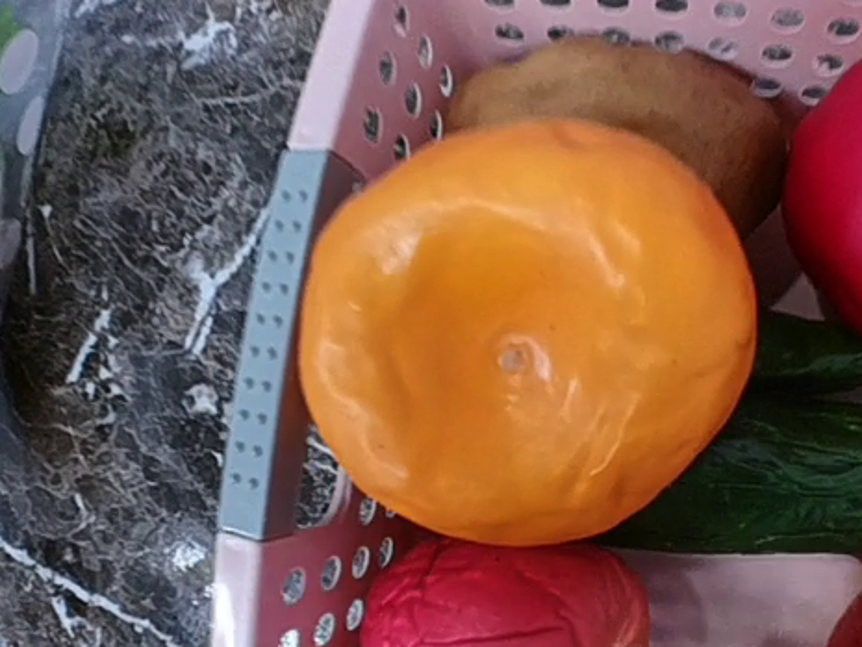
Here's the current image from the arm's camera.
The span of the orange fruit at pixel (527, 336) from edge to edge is 7.6 centimetres.
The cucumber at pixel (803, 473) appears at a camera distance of 12.7 centimetres.
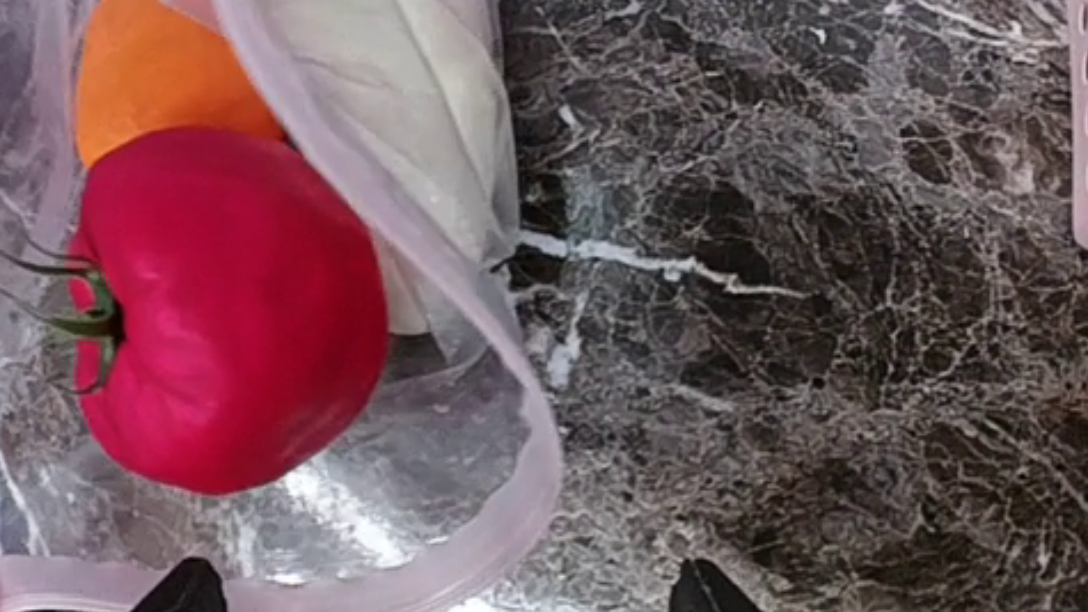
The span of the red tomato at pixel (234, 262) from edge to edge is 5.5 centimetres.
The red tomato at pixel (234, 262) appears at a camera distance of 14.2 centimetres.
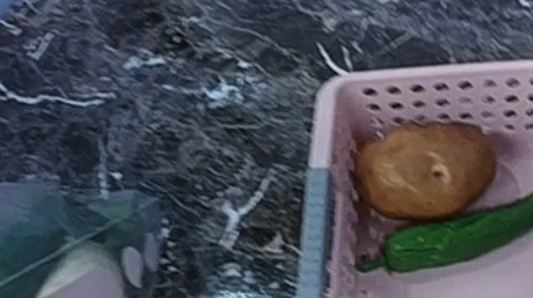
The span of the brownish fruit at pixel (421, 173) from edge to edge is 5.8 centimetres.
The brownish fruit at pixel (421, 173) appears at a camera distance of 32.6 centimetres.
